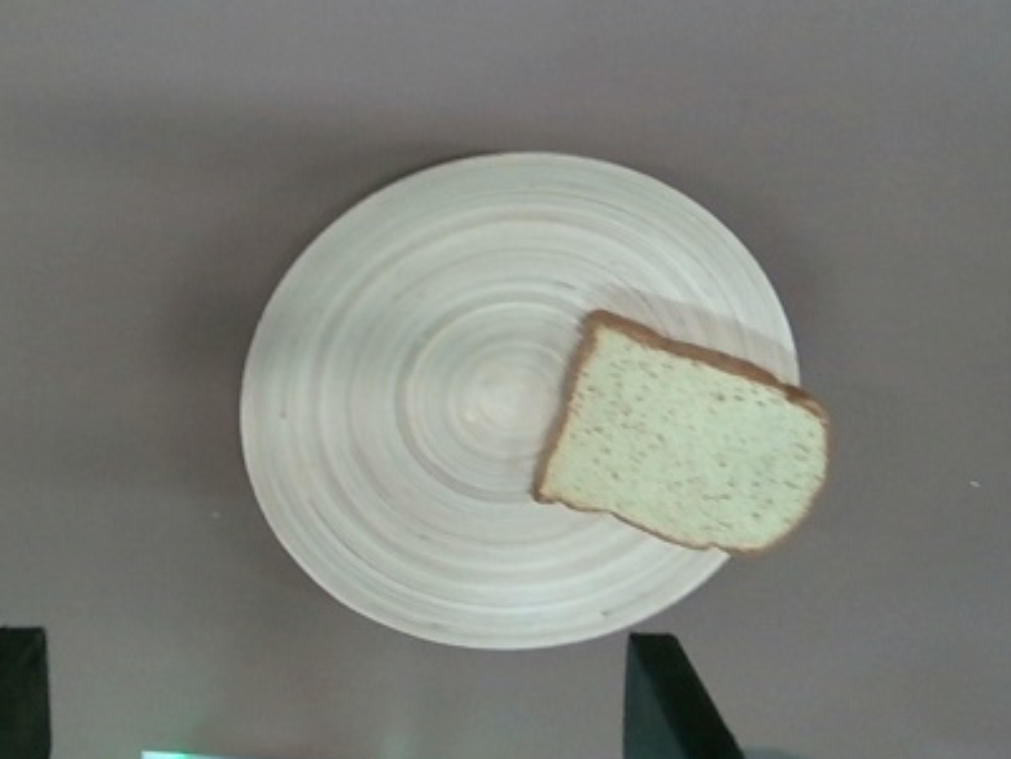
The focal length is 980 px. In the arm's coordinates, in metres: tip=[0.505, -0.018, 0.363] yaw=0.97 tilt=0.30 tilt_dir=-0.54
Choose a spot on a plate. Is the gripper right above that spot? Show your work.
Plate: pixel (414, 339)
Going straight down, the gripper lands at: (369, 129)
Gap right in the picture: about 0.021 m
Gap up in the picture: about -0.113 m
Picture right, in the arm's axes = (cos(yaw), sin(yaw)) = (cos(0.97), sin(0.97)) = (0.565, 0.825)
Picture up, in the arm's axes = (-sin(yaw), cos(yaw)) = (-0.825, 0.565)
Move = gap right * picture right + gap up * picture up = 0.021 * (0.565, 0.825) + (-0.113) * (-0.825, 0.565) = (0.105, -0.047) m
Target = tip + move = (0.505, -0.018) + (0.105, -0.047) = (0.610, -0.065) m
Length of the move = sqrt(0.105^2 + (-0.047)^2) = 0.115 m
Lined up (within 0.02 m)? 0.115 >= 0.02, so no
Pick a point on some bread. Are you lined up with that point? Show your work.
Bread: pixel (679, 440)
Going straight down, the gripper lands at: (369, 129)
Gap right in the picture: about 0.162 m
Gap up in the picture: about -0.159 m
Picture right, in the arm's axes = (cos(yaw), sin(yaw)) = (cos(0.97), sin(0.97)) = (0.565, 0.825)
Picture up, in the arm's axes = (-sin(yaw), cos(yaw)) = (-0.825, 0.565)
Move = gap right * picture right + gap up * picture up = 0.162 * (0.565, 0.825) + (-0.159) * (-0.825, 0.565) = (0.223, 0.044) m
Target = tip + move = (0.505, -0.018) + (0.223, 0.044) = (0.728, 0.026) m
Length of the move = sqrt(0.223^2 + 0.044^2) = 0.227 m
Lined up (within 0.02 m)? 0.227 >= 0.02, so no
